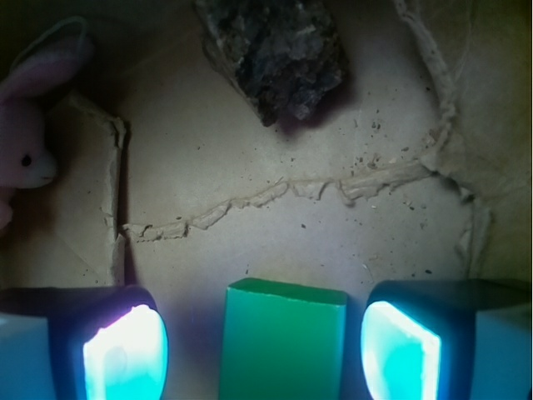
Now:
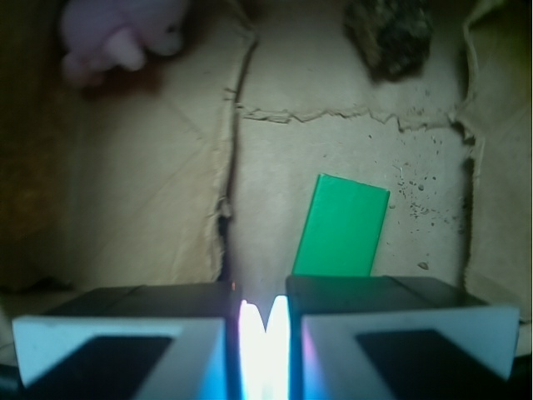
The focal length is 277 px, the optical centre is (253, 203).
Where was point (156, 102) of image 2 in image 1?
[51, 242]
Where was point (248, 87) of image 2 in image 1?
[133, 198]
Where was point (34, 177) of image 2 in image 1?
out of view
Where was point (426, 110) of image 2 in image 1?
[383, 156]
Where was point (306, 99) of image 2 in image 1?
[203, 193]
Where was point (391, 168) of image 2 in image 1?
[350, 274]
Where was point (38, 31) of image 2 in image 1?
out of view
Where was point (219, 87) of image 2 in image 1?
[103, 207]
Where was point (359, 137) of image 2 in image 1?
[288, 233]
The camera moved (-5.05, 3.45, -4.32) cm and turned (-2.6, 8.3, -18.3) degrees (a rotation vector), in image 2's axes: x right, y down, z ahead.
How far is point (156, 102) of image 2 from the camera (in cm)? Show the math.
Same point in image 1: (51, 242)
Lens distortion: too large to triangulate
Depth ≈ 14.2 cm
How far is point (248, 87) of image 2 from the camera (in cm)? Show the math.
Same point in image 1: (133, 198)
Lens distortion: small
Without the rotation = (133, 198) rotated by (2.6, -8.3, 18.3) degrees = (92, 137)
Shift in x = 92 - 248 = -156 px
Pixels from centre = 92 - 253 = -161 px
Depth = (focal length × move right - pixels from centre × move ahead) / shift = (277 × (-5.05) - (-161) × (-4.32)) / (-156) = (-1398.85 - 695.52) / (-156) = -2094.37 / (-156) = 13.4 cm
